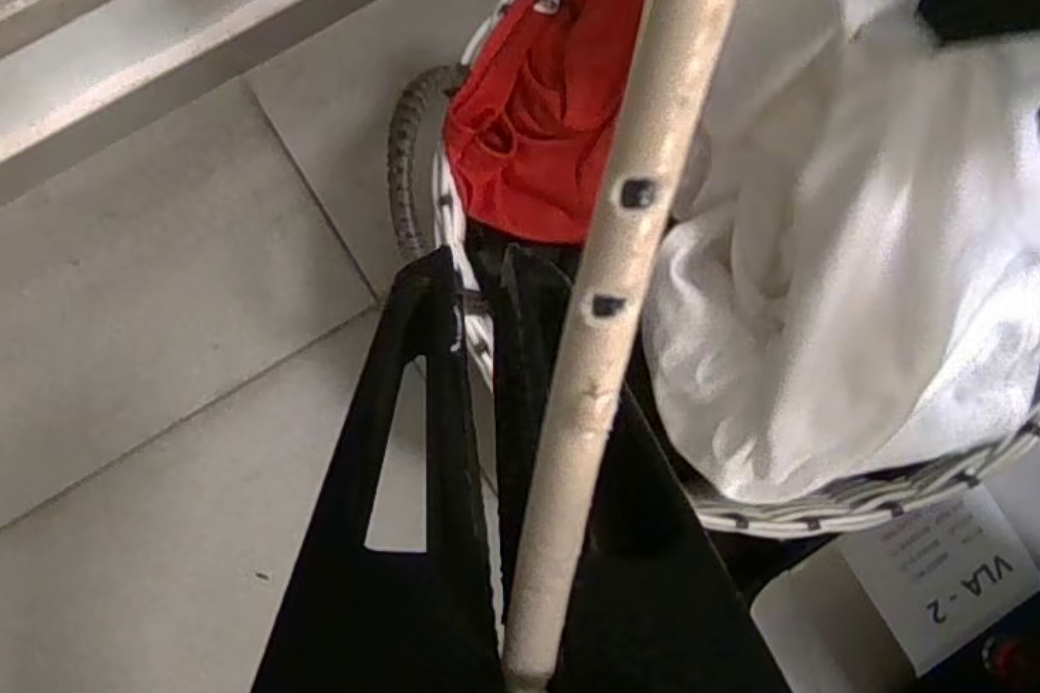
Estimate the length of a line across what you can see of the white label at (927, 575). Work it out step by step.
True size ≈ 9.9 cm
Edge pixels: (876, 609), (1009, 524)
Apparent size = √((1009 − 876)² + (609 − 524)²) = 158 px
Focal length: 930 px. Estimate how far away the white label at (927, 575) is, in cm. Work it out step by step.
Distance = focal length × true size ÷ apparent size = 930 × 9.9 ÷ 158 = 58.3 cm
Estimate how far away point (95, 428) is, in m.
0.78
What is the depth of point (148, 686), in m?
0.77
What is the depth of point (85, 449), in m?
0.78
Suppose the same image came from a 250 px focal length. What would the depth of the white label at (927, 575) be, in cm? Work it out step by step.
Distance = focal length × true size ÷ apparent size = 250 × 9.9 ÷ 158 = 15.7 cm
